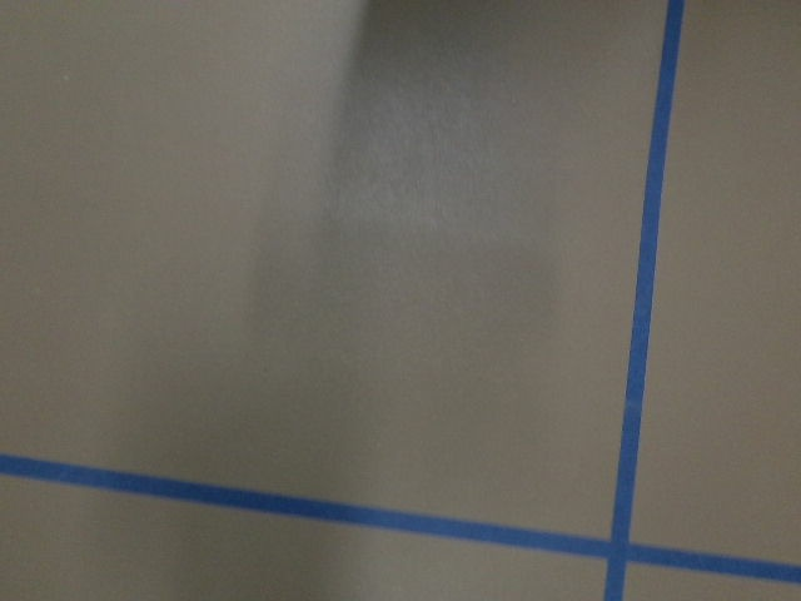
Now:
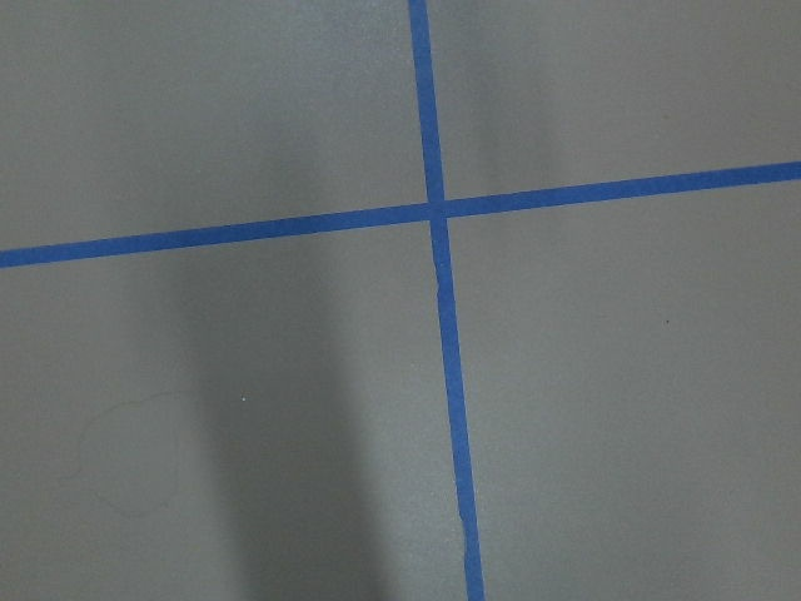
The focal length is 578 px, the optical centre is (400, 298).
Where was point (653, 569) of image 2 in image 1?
out of view
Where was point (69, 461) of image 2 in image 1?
out of view
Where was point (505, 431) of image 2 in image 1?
out of view
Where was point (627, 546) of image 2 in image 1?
out of view
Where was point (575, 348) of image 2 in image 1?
out of view
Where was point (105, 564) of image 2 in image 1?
out of view
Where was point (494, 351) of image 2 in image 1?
out of view
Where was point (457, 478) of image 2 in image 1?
out of view
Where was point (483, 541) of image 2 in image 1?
out of view
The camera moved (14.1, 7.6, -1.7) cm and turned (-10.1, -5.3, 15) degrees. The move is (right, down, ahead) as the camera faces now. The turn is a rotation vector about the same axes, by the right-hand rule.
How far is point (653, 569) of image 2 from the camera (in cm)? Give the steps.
Match in image 1: out of view, so can't triangulate
Depth by eye ≈ 34.9 cm
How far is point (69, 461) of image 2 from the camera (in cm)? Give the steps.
Match in image 1: out of view, so can't triangulate
Depth by eye ≈ 35.3 cm
